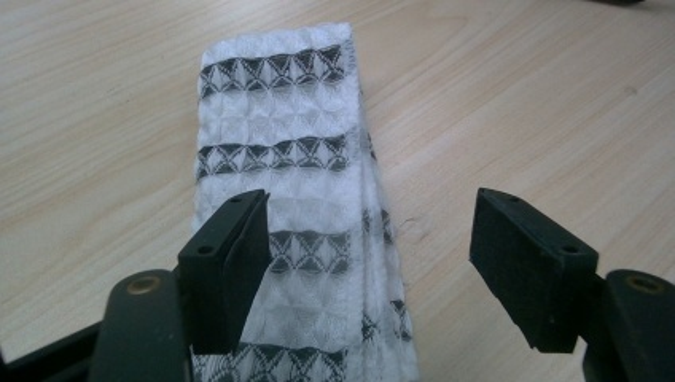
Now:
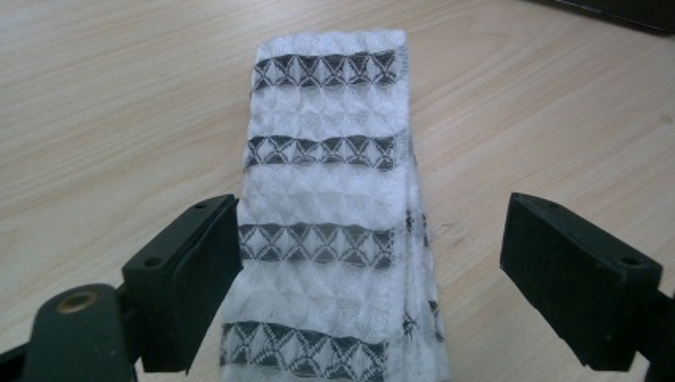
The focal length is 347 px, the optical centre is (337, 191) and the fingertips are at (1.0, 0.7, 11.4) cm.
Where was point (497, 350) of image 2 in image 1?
[469, 343]
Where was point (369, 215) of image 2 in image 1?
[324, 218]
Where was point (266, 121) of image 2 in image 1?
[214, 130]
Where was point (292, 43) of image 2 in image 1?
[234, 46]
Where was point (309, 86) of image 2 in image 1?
[257, 89]
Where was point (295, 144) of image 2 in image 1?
[245, 150]
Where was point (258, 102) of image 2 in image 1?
[206, 110]
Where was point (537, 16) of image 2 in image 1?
out of view
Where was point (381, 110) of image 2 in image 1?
[331, 108]
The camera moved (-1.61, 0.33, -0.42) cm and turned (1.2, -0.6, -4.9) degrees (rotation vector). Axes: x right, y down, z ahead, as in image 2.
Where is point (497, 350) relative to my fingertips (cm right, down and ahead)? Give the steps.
In image 1: (469, 343)
Lens distortion: small
With the camera's turn undone = (469, 343) rotated by (-1.2, 0.6, 4.9) degrees = (461, 363)
Parallax in x = 461 - 497 = -36 px
Pixels from centre = 461 - 337 = 124 px
Depth = (focal length · move right - pixels from centre · move ahead) / parallax = (347 · (-1.61) - 124 · (-0.42)) / (-36) = (-558.67 - (-52.08)) / (-36) = -506.59 / (-36) = 14.1 cm
Right of the camera ≈ 6.6 cm
Down from the camera ≈ 6.6 cm
Offset = (right, down, depth) - fingertips = (6.6, 6.6, 14.1) - (1.0, 0.7, 11.4) = (5.6, 5.9, 2.7) cm
Is that point where the fingertips would close? no
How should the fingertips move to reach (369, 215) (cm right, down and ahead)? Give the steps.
In image 1: (324, 218)
Lens distortion: small
With the camera's turn undone = (324, 218) rotated by (-1.2, 0.6, 4.9) degrees = (325, 224)
Parallax in x = 325 - 369 = -44 px
Pixels from centre = 325 - 337 = -12 px
Depth = (focal length · move right - pixels from centre · move ahead) / parallax = (347 · (-1.61) - (-12) · (-0.42)) / (-44) = (-558.67 - 5.04) / (-44) = -563.71 / (-44) = 12.8 cm
Right of the camera = (x - centre x) · depth / focal length = (369 - 337) · 12.8 / 347 = 1.2 cm
Down from the camera = (y - centre y) · depth / focal length = (215 - 191) · 12.8 / 347 = 0.9 cm
Offset = (right, down, depth) - fingertips = (1.2, 0.9, 12.8) - (1.0, 0.7, 11.4) = (0.2, 0.2, 1.4) cm
Is that point where the fingertips would close? maybe
